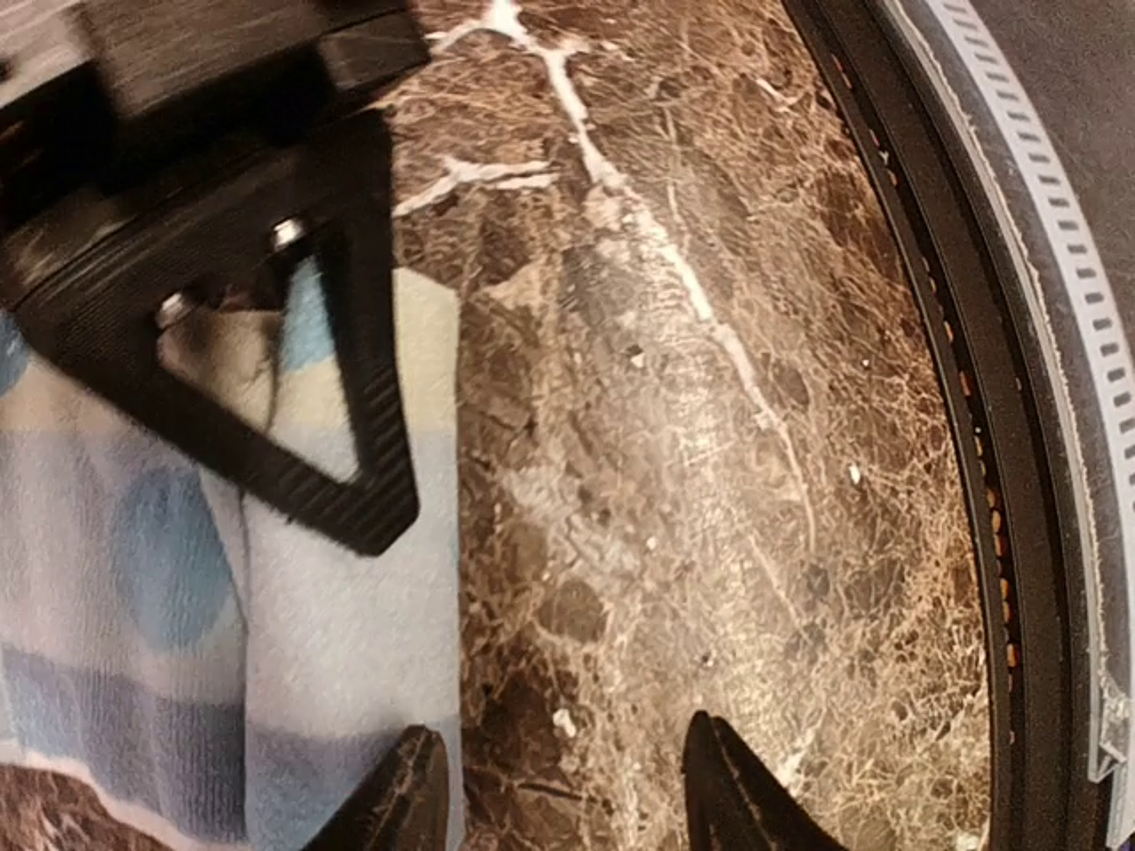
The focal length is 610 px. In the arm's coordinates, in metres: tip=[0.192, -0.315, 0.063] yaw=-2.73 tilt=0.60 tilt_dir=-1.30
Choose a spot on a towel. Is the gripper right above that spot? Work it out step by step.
Towel: pixel (210, 663)
Spot straight below the gripper: (545, 681)
Gap right in the image ≈ -0.078 m
Gap up in the image ≈ 0.006 m
Image right, in the arm's axes = (cos(yaw), sin(yaw)) = (cos(-2.73), sin(-2.73)) = (-0.916, -0.400)
Image up, in the arm's axes = (-sin(yaw), cos(yaw)) = (0.400, -0.916)
Move = gap right * image right + gap up * image up = -0.078 * (-0.916, -0.400) + 0.006 * (0.400, -0.916) = (0.074, 0.026) m
Goal = tip + move = (0.192, -0.315) + (0.074, 0.026) = (0.266, -0.289) m
Distance to move = sqrt(0.074^2 + 0.026^2) = 0.078 m
Lined up (within 0.02 m)? 0.078 >= 0.02, so no
